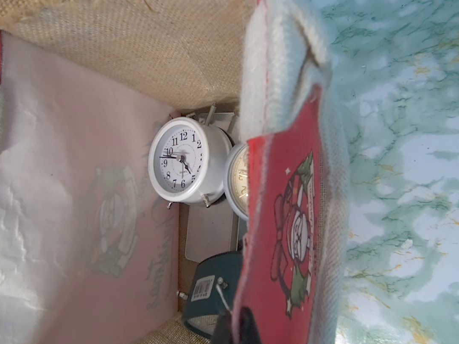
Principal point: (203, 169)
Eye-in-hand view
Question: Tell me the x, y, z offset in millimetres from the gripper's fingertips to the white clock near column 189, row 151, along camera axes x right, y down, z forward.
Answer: (-33, -64, 197)

